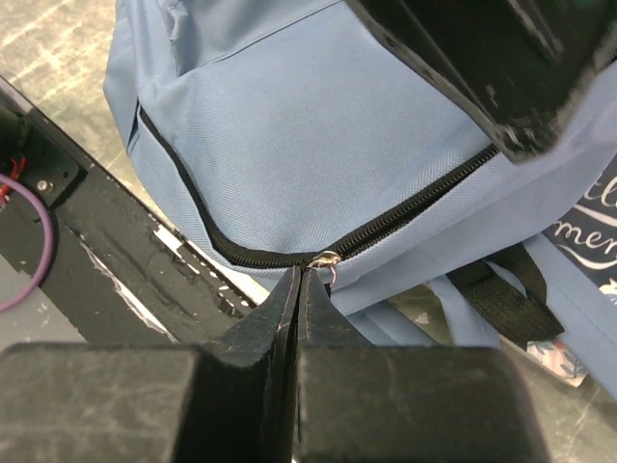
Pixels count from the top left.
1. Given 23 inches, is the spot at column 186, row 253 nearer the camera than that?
yes
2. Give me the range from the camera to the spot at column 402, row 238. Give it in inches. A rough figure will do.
6
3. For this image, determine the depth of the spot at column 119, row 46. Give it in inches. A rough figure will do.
10
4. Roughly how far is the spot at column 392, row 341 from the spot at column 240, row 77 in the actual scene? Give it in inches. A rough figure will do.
8
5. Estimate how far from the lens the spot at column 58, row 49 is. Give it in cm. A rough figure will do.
42
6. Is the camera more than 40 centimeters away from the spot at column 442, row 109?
no
